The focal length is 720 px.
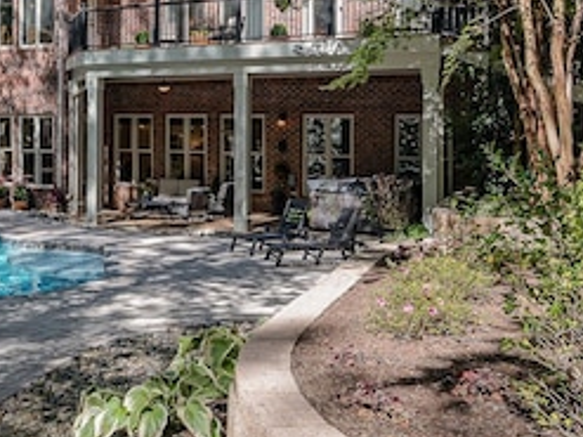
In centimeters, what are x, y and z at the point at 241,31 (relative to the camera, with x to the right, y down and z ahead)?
(-112, -417, 1604)

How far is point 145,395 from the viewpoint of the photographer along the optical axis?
522cm

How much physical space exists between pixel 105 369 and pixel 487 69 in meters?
12.0

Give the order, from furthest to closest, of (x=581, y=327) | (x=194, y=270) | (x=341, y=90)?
1. (x=341, y=90)
2. (x=194, y=270)
3. (x=581, y=327)

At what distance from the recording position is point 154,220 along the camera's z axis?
17.5m

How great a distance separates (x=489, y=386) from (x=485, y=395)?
109mm

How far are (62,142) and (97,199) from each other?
97.3 inches

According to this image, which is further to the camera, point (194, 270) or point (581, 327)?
point (194, 270)

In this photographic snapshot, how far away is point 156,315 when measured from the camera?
9085mm

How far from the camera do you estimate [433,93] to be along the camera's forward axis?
1417cm

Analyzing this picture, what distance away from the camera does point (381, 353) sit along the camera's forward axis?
5.91 m

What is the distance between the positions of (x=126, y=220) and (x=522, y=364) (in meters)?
13.1

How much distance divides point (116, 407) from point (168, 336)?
2.99 metres

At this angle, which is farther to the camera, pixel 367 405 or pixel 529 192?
pixel 529 192

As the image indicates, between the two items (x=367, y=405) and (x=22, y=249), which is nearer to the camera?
(x=367, y=405)

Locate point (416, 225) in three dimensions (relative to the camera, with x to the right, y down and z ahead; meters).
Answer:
(2.23, 0.06, 15.04)

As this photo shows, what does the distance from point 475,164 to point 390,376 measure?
12.3 m

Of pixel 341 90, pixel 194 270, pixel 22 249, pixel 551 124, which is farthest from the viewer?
pixel 341 90

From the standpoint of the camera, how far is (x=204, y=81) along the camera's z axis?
62.1ft

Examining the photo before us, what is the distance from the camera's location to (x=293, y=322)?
6613 millimetres

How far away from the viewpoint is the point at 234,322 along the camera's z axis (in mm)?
8796

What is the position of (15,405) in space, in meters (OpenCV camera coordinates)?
(-2.34, 1.59, 6.03)

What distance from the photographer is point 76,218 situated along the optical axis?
17043mm
